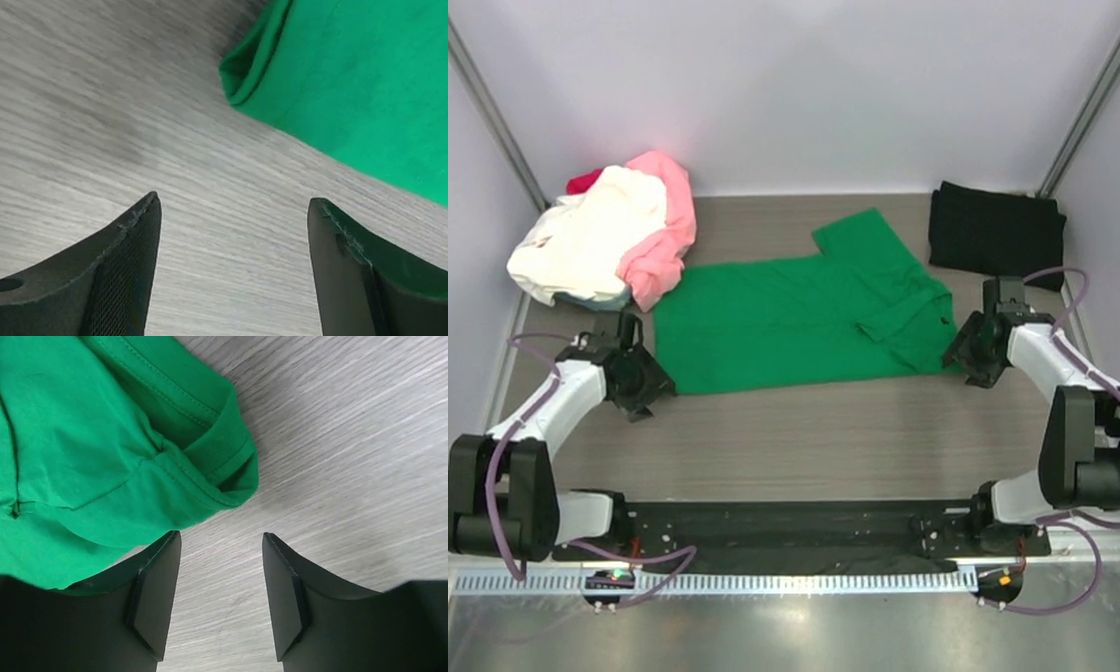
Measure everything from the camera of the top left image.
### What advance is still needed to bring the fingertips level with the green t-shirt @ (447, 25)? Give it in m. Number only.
0.05

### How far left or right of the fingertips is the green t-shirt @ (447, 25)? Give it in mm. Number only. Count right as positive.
+76

